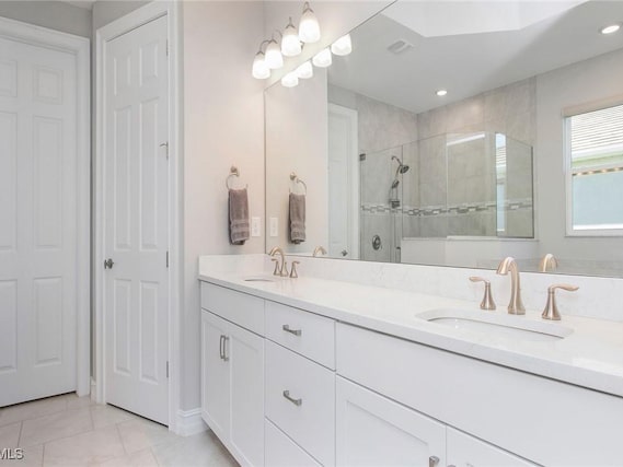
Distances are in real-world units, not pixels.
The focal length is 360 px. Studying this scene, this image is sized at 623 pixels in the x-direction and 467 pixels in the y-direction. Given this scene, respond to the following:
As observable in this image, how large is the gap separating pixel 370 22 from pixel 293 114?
26.7 inches

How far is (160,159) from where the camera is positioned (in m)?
2.08

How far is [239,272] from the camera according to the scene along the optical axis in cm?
214

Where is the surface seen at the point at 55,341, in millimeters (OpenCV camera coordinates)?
(-1749, 739, 2399)

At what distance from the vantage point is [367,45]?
171 cm

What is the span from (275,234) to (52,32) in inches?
79.6

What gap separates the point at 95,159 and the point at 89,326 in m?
1.16

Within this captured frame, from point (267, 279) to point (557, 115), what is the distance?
1.43 metres

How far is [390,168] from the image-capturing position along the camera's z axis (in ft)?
5.21

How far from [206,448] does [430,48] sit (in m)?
2.13

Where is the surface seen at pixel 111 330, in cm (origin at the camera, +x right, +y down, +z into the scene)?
(-130, 63, 229)

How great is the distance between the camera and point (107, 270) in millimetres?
2298

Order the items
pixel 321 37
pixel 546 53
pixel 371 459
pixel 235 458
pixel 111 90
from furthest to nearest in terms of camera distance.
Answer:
pixel 111 90 → pixel 321 37 → pixel 235 458 → pixel 546 53 → pixel 371 459

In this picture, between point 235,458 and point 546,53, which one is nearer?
point 546,53

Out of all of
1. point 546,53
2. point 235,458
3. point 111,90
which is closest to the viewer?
point 546,53

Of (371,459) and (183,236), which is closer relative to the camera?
(371,459)

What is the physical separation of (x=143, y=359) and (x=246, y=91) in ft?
5.74

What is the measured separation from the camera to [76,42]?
7.96 ft

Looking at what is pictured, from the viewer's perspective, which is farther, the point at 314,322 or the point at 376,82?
the point at 376,82

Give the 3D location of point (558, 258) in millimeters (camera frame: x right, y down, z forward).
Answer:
(712, 72, 1070)

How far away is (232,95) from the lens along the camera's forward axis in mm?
2172

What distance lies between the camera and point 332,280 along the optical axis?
182cm

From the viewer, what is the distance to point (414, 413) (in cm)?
83
